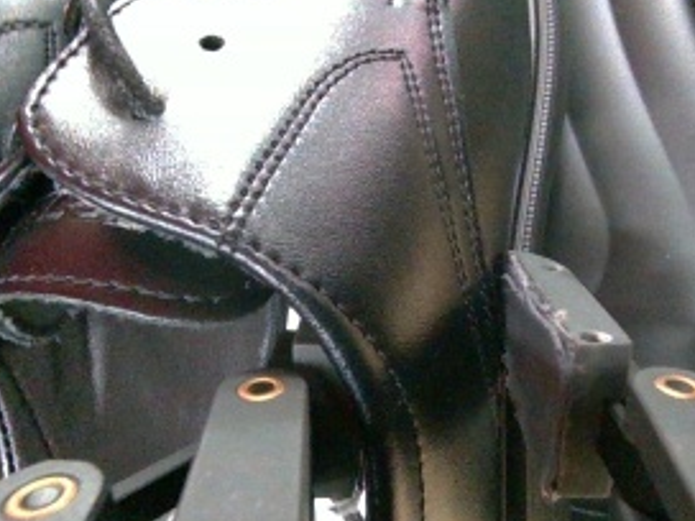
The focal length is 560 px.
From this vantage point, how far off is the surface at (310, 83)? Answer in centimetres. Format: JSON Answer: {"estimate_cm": 8.7}
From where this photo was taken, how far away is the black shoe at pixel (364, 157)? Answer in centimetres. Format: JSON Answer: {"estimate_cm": 8.5}
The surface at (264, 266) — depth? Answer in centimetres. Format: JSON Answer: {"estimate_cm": 7.6}
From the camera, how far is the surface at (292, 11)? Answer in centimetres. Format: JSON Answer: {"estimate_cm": 9.5}
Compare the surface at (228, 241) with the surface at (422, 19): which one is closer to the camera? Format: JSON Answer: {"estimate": "surface at (228, 241)"}
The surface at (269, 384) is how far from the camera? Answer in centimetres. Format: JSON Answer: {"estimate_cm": 7.7}
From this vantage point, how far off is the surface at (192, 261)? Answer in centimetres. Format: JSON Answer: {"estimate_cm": 8.3}
